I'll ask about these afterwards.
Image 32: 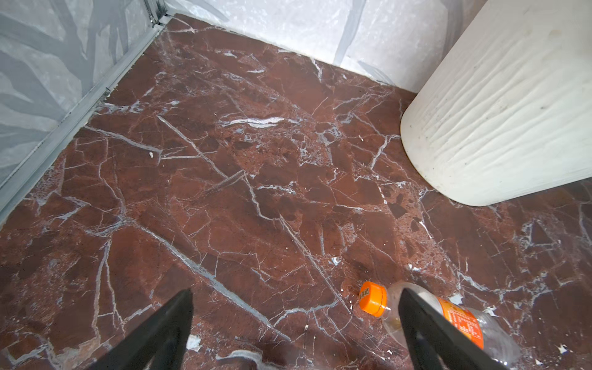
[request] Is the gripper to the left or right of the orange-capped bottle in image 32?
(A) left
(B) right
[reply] (A) left
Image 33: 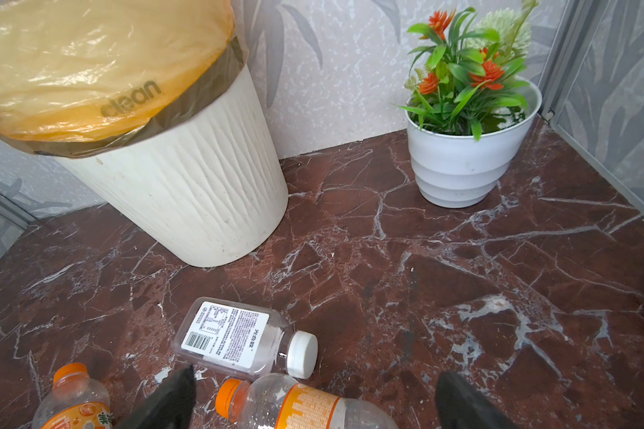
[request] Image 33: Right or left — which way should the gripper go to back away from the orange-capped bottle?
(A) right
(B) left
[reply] (A) right
